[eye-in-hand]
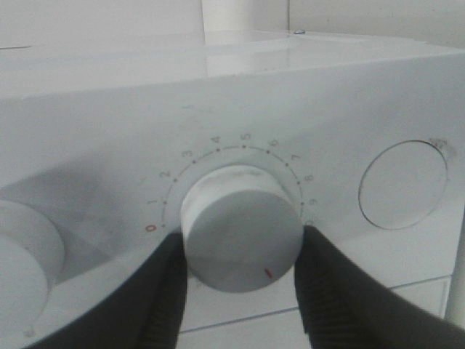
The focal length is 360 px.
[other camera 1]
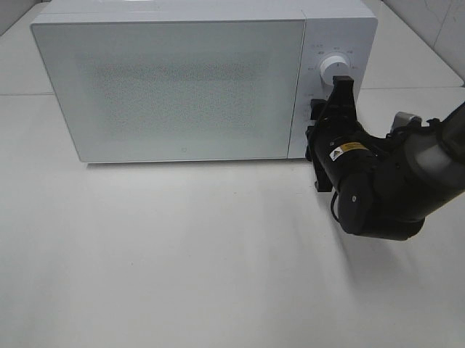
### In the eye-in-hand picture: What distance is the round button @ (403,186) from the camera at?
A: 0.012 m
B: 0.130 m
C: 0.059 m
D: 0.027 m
B

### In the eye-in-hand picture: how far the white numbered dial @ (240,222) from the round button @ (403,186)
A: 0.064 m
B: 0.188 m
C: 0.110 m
A

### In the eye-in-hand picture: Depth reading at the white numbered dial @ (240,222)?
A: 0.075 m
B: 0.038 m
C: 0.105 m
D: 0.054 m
C

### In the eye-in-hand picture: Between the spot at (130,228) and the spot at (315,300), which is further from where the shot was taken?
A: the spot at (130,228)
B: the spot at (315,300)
A

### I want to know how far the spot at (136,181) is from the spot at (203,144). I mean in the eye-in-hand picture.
0.023 m

